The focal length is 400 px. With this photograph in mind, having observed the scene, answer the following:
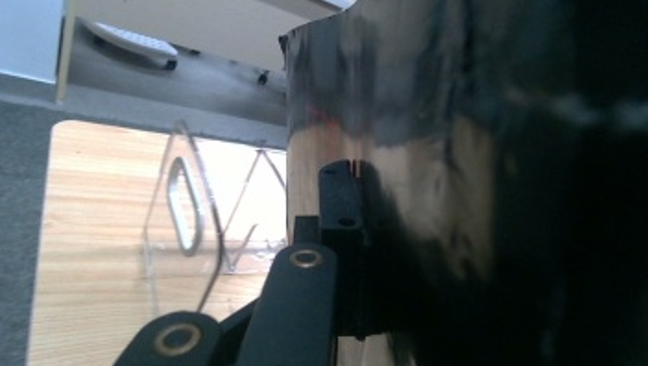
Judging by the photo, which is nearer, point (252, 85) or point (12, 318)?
point (12, 318)

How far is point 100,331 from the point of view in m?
0.299

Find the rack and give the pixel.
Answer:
[196, 219]

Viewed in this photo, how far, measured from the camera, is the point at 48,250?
327 millimetres

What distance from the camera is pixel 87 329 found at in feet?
0.968

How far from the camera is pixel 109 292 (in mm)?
324

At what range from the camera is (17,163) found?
115.5 centimetres

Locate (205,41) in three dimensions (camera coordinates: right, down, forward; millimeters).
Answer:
(-462, -552, 1541)

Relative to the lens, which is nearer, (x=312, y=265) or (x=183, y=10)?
(x=312, y=265)

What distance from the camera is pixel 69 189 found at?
1.261ft

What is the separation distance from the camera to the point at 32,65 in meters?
1.344

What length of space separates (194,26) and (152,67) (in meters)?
0.566

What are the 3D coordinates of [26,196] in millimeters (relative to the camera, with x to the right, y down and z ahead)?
(-818, 38, 1086)

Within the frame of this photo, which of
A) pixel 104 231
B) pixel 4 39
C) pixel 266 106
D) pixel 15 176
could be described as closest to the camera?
pixel 104 231

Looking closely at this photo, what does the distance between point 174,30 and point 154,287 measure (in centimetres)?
136.2

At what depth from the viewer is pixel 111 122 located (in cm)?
148.4

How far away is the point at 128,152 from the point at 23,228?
2.560 feet

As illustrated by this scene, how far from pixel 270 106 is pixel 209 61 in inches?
18.43
